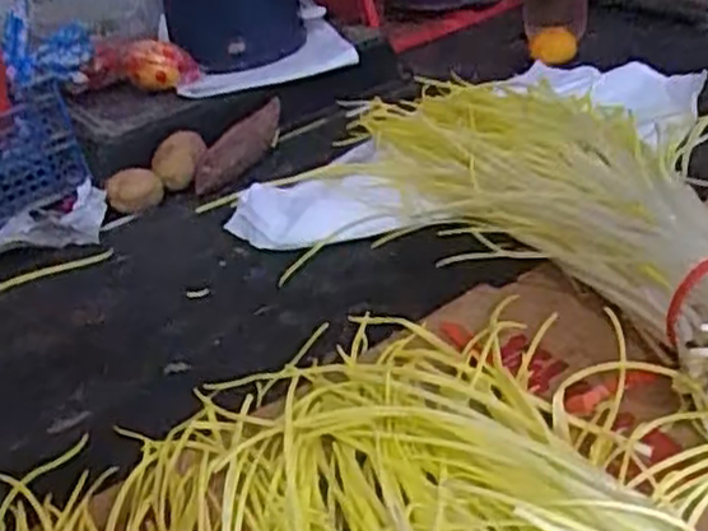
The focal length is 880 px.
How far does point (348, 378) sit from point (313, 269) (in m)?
0.20

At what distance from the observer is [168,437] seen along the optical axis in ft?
1.92

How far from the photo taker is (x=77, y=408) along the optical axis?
64.2 cm

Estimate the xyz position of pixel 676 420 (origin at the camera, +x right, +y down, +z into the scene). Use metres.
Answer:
(0.186, 0.090, 0.499)

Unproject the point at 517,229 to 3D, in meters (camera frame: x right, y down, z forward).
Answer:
(0.121, -0.026, 0.648)

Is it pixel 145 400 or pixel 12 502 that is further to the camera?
pixel 145 400

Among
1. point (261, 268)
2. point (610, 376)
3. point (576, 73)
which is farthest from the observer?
point (576, 73)

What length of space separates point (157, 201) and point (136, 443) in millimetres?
332

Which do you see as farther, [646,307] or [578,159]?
[578,159]

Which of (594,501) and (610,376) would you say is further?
(610,376)

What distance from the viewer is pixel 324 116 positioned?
2.999 feet

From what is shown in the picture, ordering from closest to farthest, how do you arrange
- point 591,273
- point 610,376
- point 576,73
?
point 610,376 → point 591,273 → point 576,73

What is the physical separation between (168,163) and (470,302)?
406 millimetres

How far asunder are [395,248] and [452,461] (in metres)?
0.28

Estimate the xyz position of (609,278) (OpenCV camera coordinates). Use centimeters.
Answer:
(16.6, 0.8, 56.6)

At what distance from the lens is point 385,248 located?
74.3 cm

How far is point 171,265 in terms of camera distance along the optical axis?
0.80 meters

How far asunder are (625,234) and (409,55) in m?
0.61

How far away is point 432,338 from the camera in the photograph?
1.967 feet

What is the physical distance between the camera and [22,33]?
95.2 centimetres

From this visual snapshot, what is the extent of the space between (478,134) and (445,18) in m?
0.51

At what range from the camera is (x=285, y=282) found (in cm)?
74.1

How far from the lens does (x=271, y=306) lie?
722 mm
